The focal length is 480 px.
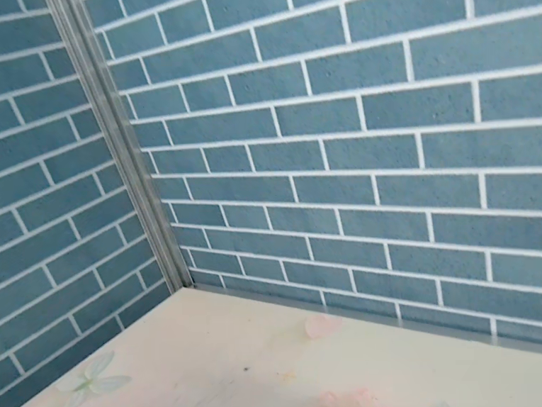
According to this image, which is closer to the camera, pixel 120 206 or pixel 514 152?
pixel 514 152

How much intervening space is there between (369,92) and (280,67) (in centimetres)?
11.8

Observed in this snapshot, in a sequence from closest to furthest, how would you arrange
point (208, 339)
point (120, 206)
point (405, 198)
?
point (405, 198), point (208, 339), point (120, 206)

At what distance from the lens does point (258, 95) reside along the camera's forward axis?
61.8 cm

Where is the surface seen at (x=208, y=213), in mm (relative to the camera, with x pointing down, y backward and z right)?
(20, -783, -92)

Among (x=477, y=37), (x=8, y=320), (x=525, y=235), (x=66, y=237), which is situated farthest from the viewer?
(x=66, y=237)

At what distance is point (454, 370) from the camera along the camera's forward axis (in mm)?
459

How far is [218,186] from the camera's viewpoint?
74.2cm

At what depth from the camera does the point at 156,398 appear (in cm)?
57.3

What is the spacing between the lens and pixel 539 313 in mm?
469

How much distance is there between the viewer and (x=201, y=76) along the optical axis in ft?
2.203

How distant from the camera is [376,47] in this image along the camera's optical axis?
488mm

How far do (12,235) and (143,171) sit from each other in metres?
0.213

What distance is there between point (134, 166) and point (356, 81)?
17.45 inches

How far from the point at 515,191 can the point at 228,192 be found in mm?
411

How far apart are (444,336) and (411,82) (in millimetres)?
260

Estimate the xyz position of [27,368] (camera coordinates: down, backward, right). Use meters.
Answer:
(0.228, -0.718, -0.348)

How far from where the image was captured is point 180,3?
2.120 feet

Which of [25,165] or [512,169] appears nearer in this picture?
[512,169]

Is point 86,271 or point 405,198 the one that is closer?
point 405,198

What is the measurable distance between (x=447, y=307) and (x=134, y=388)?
40.5 centimetres

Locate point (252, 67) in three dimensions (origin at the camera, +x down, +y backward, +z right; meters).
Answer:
(-0.145, -0.607, -0.016)

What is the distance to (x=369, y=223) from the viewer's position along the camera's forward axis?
1.893 feet
